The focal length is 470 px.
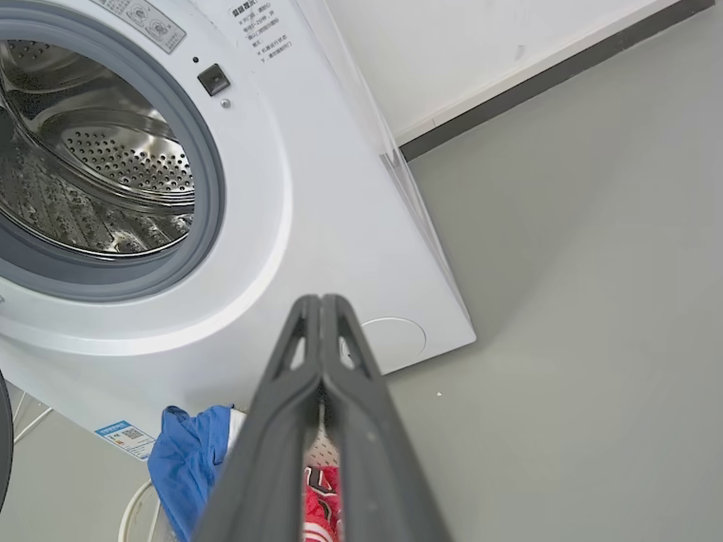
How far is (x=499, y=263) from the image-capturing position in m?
0.778

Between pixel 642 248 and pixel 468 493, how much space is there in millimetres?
410

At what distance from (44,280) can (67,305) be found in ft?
0.139

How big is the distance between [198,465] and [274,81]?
0.464 m

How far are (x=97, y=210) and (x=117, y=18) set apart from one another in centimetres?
53.4

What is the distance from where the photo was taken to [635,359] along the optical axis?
581 mm

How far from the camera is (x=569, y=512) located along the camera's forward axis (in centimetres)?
49.8

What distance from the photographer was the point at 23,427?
1.127m

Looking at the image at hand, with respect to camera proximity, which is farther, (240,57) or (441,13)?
(441,13)

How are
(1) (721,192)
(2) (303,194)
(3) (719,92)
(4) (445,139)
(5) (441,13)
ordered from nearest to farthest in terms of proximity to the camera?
(2) (303,194)
(1) (721,192)
(3) (719,92)
(5) (441,13)
(4) (445,139)

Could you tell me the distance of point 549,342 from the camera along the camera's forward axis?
0.645 meters

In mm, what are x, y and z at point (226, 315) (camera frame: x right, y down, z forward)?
(-173, 56, 583)

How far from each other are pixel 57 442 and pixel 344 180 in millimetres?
1002

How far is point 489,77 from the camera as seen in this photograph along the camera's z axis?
1016 millimetres

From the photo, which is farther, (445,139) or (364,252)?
(445,139)

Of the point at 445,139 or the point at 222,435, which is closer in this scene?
the point at 222,435

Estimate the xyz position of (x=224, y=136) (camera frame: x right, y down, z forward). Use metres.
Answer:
(-0.135, -0.132, 0.452)

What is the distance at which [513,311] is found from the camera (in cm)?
70.7

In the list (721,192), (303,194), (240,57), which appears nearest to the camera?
(240,57)

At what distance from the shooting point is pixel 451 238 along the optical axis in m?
0.872

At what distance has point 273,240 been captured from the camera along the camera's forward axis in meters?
0.528

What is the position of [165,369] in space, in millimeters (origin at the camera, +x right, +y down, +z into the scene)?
(-274, 137, 626)

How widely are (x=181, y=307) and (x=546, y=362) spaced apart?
475 millimetres
